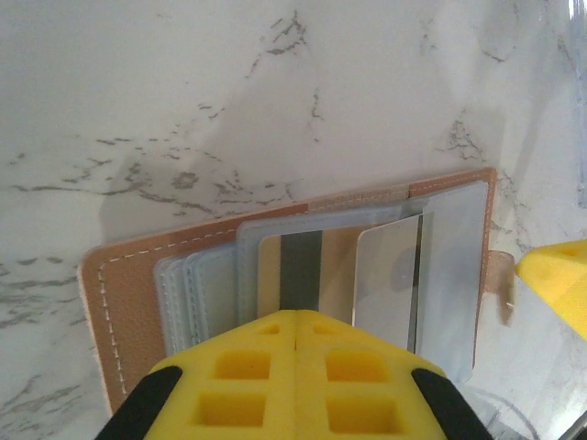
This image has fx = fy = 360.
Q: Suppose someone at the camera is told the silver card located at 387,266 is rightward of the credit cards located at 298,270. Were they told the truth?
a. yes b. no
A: a. yes
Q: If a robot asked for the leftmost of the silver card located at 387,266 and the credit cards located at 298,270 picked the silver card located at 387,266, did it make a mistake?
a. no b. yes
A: b. yes
